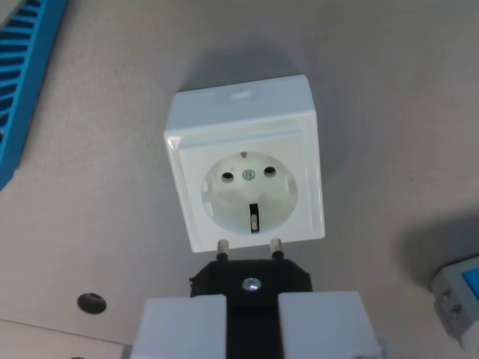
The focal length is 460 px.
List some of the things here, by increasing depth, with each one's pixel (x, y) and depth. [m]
blue plastic basket: [27, 38]; 0.181 m
white power socket: [244, 158]; 0.196 m

